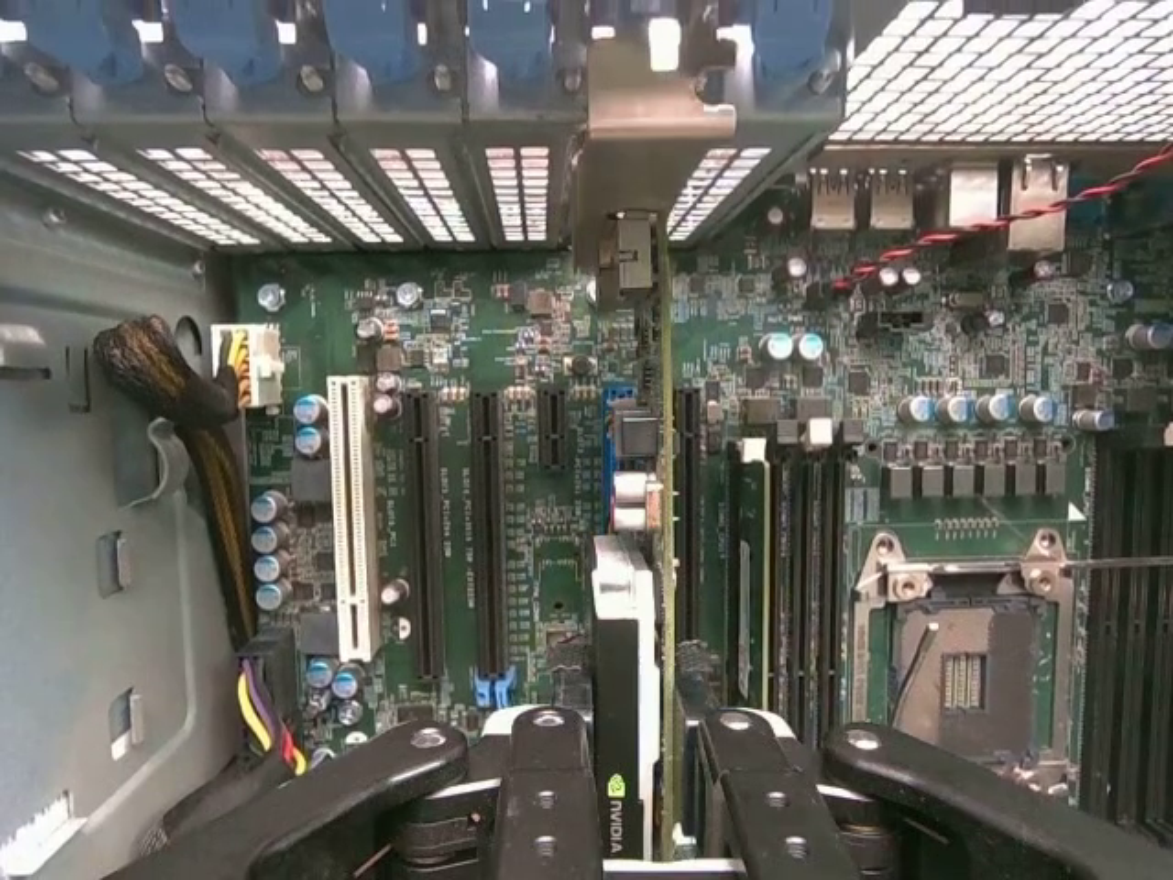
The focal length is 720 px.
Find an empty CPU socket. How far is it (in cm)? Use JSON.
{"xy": [963, 660], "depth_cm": 24.0}
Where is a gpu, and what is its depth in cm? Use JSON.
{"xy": [624, 640], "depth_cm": 13.0}
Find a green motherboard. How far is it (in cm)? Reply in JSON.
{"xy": [512, 367], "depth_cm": 22.6}
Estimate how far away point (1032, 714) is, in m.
0.24
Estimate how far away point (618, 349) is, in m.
0.23
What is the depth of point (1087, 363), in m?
0.23
